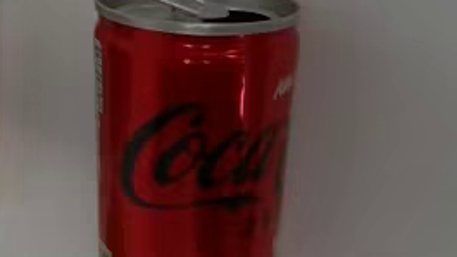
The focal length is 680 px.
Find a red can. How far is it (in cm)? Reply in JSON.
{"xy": [192, 109], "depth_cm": 15.6}
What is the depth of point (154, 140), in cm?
16.0
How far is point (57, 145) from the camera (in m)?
0.239
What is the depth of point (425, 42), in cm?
18.1
